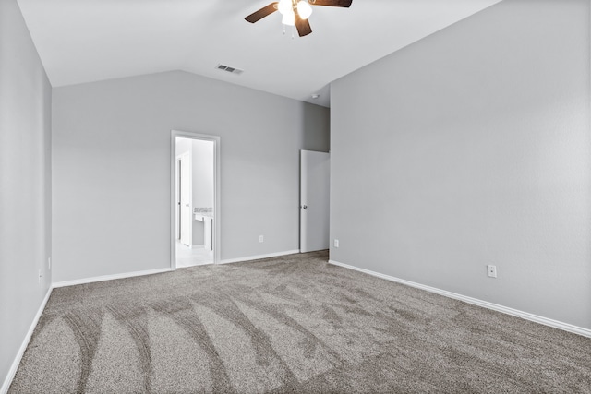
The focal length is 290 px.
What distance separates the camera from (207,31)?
10.3 ft

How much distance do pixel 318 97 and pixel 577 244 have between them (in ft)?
13.3

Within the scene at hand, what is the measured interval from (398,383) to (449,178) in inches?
85.7

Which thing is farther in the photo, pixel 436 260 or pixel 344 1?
pixel 436 260

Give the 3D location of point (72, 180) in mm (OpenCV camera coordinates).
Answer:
(-2685, -200, 3537)

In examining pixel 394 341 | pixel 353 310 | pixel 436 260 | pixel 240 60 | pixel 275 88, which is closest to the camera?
pixel 394 341

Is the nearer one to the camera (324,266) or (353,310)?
(353,310)

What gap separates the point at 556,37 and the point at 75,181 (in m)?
5.04

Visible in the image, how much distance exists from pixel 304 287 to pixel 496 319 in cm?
186

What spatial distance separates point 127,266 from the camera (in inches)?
153

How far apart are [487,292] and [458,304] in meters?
0.28

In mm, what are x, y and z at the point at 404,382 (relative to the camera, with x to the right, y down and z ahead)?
(623, 1065, 1687)

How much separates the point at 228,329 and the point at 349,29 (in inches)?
124

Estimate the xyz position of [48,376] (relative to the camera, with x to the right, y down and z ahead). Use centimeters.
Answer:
(-147, 107, 175)

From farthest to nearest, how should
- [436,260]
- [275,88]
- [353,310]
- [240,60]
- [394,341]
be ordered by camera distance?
[275,88] > [240,60] > [436,260] > [353,310] > [394,341]

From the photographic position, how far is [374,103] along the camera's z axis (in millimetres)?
3932

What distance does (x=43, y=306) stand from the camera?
281 centimetres

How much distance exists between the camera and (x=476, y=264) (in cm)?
289

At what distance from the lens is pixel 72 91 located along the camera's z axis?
3.55 meters

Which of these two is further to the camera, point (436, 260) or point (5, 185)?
point (436, 260)

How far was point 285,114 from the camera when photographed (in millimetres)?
5297

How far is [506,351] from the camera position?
2029mm

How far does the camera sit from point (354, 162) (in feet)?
13.9
